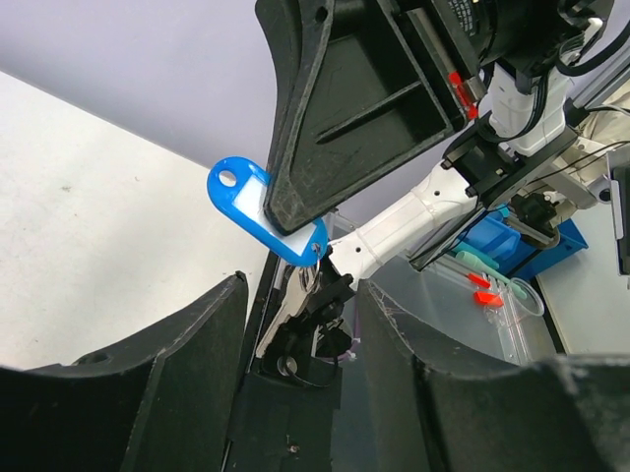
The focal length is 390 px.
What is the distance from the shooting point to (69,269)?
0.49m

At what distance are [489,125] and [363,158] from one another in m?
0.38

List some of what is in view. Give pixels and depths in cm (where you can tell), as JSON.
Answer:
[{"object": "keys", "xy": [283, 317], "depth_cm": 55.8}, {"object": "clear plastic box", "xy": [510, 320]}, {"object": "blue bin", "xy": [497, 241], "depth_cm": 101.0}, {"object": "keyring", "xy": [258, 208]}]

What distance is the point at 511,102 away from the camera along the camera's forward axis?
353mm

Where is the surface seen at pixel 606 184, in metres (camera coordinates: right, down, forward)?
(0.519, -0.099, 0.675)

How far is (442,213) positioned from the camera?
0.48m

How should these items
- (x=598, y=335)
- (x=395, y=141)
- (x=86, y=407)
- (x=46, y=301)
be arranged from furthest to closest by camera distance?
(x=598, y=335) → (x=46, y=301) → (x=395, y=141) → (x=86, y=407)

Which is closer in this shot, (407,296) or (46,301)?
(46,301)

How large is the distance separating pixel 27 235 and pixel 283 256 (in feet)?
1.66

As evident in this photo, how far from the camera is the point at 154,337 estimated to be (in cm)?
8.7

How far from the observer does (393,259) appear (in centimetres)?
81.5

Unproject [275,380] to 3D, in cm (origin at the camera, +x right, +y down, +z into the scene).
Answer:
(-5.1, 18.9, 52.2)

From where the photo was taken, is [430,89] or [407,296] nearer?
[430,89]

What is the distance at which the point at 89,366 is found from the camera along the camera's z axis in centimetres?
6.6

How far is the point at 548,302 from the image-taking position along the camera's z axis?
98.96 inches

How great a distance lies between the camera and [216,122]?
0.71 m

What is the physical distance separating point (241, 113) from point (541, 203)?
107.2 cm

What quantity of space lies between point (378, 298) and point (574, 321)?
272.9cm
